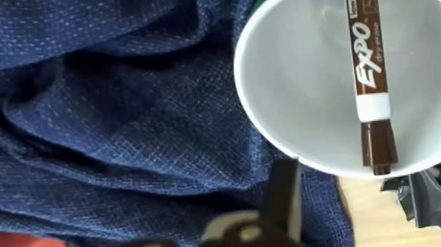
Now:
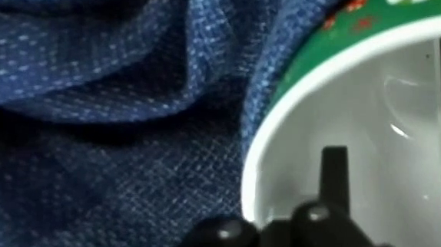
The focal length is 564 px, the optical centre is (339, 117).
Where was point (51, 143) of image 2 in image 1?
[119, 70]
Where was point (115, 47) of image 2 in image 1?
[154, 5]
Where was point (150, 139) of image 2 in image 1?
[179, 63]
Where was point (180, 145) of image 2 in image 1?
[198, 65]
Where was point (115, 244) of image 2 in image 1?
[166, 128]
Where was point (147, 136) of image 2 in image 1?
[177, 61]
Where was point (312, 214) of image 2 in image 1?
on the gripper
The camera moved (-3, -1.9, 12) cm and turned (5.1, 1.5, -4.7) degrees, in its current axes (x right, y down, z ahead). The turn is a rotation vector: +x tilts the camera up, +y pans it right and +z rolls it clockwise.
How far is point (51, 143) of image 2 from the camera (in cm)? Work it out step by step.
In image 1: (119, 70)
Lens distortion: small
Corrected for the turn = (119, 70) rotated by (-5.1, -1.5, 4.7) degrees = (106, 101)
Parallax in x = 106 − 51 = 55 px
Pixels from centre = 106 − 339 = -233 px
Depth = (focal length × move right − pixels from centre × move ahead) ÷ parallax = (564 × (-3) − (-233) × 12) ÷ 55 = (-1692 − (-2796)) ÷ 55 = 1104 ÷ 55 = 20.1 cm
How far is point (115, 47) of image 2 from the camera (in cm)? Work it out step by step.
In image 1: (154, 5)
Lens distortion: small
Corrected for the turn = (154, 5) rotated by (-5.1, -1.5, 4.7) degrees = (148, 40)
Parallax in x = 148 − 115 = 33 px
Pixels from centre = 148 − 339 = -191 px
Depth = (focal length × move right − pixels from centre × move ahead) ÷ parallax = (564 × (-3) − (-191) × 12) ÷ 33 = (-1692 − (-2292)) ÷ 33 = 600 ÷ 33 = 18.2 cm
